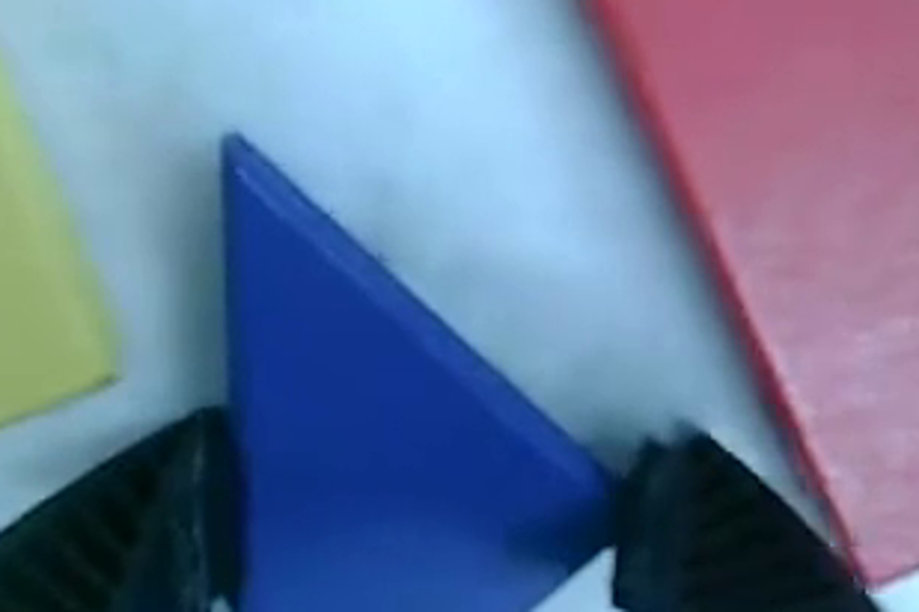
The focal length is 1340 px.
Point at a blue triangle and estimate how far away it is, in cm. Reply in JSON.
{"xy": [417, 506], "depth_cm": 11.3}
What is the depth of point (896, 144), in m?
0.101
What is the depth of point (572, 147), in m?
0.109
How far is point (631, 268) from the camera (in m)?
0.112
